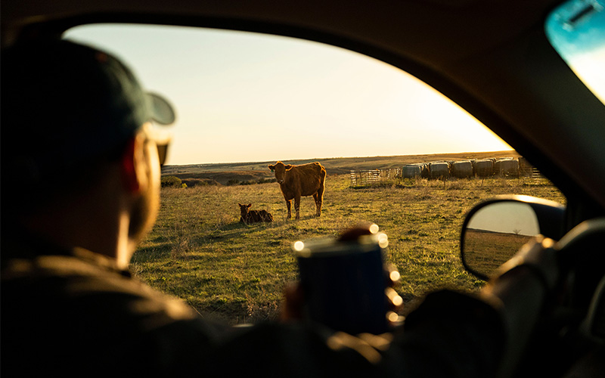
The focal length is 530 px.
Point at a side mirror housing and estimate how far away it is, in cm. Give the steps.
Location: (506, 230)
Endpoints: (460, 252), (560, 203)
Span in pixels = √((560 - 460)² + (252 - 203)²) = 111 px
Real span ≈ 23.0 cm
Depth = focal length · real span / span in pixels = 530 · 23.0 / 111 = 109.8 cm
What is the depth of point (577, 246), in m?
0.66
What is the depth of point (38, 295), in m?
0.48
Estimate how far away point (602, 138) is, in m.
0.90
